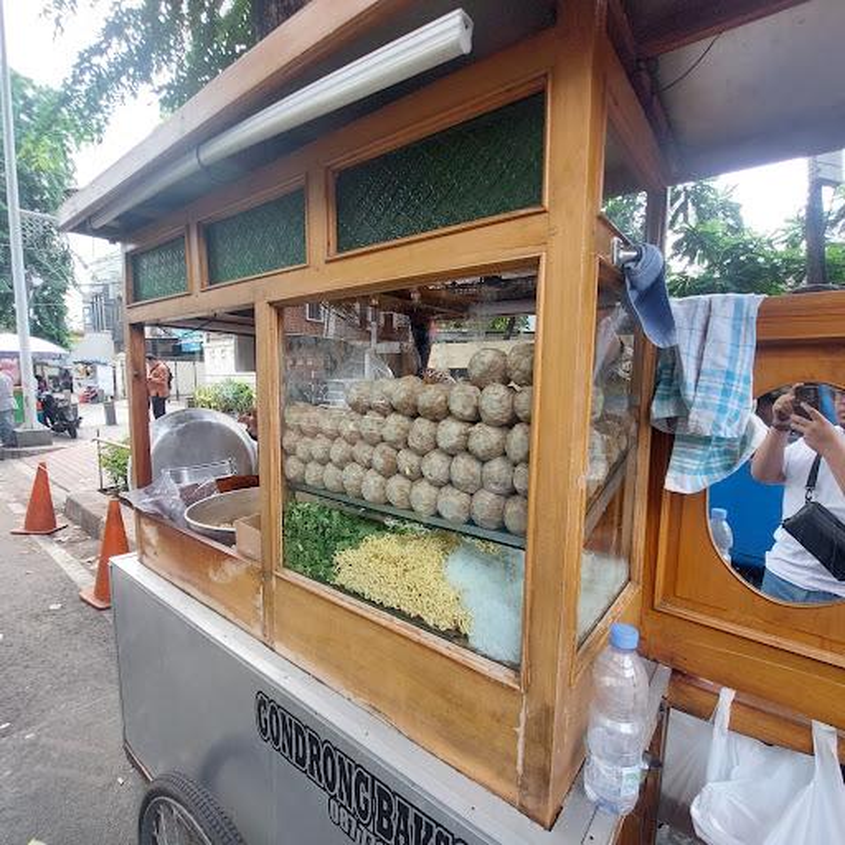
the blue plaid towel at x=708, y=390–the surface at x=692, y=523 distance (inches)	11.8
spatial distance the surface at x=398, y=611 to the surface at x=837, y=687 (inches)	30.0
the blue plaid towel at x=708, y=390 distance from lens (inches)	39.7
the surface at x=692, y=523 depth value (inches)	45.6
